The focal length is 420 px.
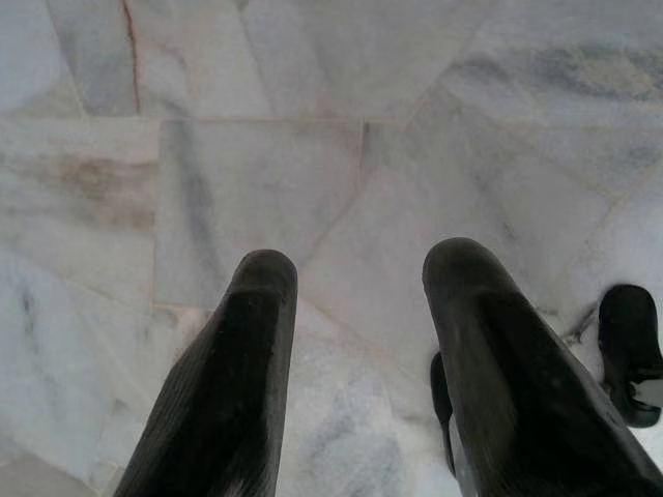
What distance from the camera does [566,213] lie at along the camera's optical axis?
590 mm

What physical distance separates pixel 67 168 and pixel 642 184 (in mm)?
900

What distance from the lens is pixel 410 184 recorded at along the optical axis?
621mm

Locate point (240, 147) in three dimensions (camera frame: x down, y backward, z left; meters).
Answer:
(-0.161, -0.663, 0.149)

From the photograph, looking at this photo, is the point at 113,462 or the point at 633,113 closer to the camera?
the point at 633,113

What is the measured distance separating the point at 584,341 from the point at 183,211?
628 mm

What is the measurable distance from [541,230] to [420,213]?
170mm

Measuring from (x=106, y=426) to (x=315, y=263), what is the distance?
1.488 ft

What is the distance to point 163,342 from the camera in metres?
0.685

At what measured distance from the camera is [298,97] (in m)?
0.648

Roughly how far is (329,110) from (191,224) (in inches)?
11.16

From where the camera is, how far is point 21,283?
73.7 centimetres

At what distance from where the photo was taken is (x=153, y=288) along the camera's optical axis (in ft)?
2.257

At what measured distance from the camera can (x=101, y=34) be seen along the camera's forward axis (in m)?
0.716

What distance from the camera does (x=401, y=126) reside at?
623 mm

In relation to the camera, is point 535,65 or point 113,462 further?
point 113,462

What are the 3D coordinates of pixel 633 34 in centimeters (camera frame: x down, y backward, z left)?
(-29.9, -58.1, -41.1)

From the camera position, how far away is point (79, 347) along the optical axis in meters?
0.713

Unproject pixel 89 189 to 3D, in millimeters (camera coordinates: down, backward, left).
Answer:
(-103, -715, 420)

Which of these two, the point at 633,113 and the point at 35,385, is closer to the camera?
the point at 633,113

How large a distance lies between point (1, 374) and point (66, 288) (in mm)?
200
